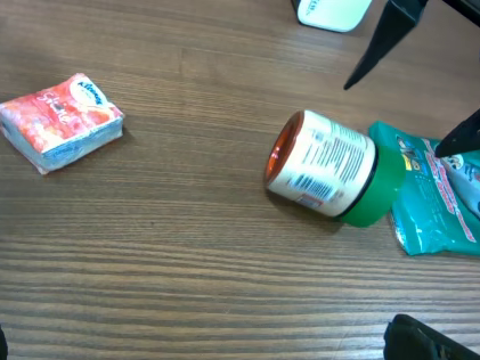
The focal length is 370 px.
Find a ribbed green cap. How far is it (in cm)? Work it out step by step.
Position in the image: (372, 206)
Endpoints: (359, 226), (397, 149)
Size in pixels = sqrt((397 - 359)^2 + (226 - 149)^2) = 86 px
True size ≈ 6.2 cm
Depth = focal length * true size / size in pixels = 370 * 6.2 / 86 = 26.7 cm
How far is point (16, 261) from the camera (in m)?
0.225
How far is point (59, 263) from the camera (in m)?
0.231
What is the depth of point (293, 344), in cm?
24.3
